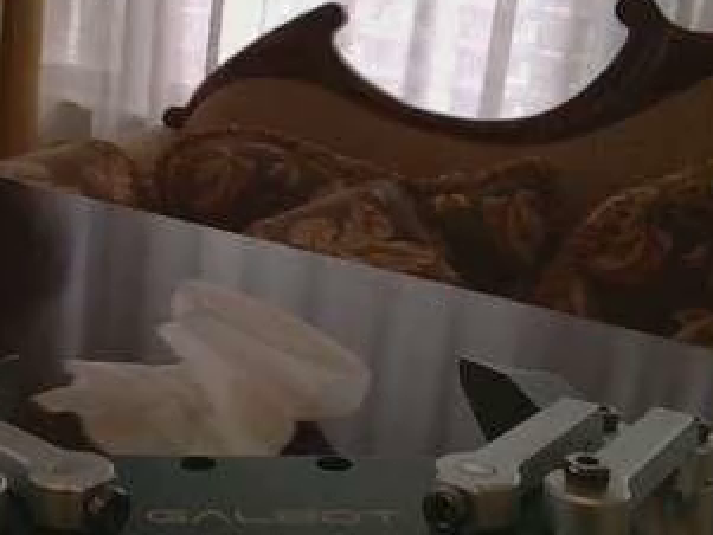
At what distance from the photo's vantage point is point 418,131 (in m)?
1.774

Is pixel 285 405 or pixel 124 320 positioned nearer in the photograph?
pixel 285 405

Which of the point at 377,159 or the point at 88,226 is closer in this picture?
the point at 88,226

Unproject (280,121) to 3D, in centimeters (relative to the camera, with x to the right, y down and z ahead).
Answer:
(-15.0, -29.0, 183.3)

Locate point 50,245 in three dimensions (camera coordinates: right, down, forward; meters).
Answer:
(-0.181, -0.012, 0.535)

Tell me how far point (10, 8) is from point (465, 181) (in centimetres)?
169.0

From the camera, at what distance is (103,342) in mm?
421

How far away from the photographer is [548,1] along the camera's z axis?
2254 mm

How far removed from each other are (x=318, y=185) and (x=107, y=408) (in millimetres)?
1302

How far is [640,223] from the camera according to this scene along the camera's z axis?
1450mm

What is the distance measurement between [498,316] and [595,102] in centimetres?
127.6

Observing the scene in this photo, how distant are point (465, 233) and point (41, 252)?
1.103m

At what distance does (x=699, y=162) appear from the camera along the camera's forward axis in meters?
1.608

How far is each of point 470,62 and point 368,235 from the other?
3.341 ft

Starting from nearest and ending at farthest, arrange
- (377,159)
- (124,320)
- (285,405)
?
(285,405)
(124,320)
(377,159)

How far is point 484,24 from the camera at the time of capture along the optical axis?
2.311 m

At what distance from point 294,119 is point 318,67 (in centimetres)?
11.7

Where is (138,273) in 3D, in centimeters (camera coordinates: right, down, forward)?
(-12.2, 0.4, 51.1)

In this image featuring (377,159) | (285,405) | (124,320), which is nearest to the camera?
(285,405)

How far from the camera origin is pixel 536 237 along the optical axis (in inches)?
61.56

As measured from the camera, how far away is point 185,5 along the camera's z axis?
253.8cm

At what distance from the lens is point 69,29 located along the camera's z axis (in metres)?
2.736
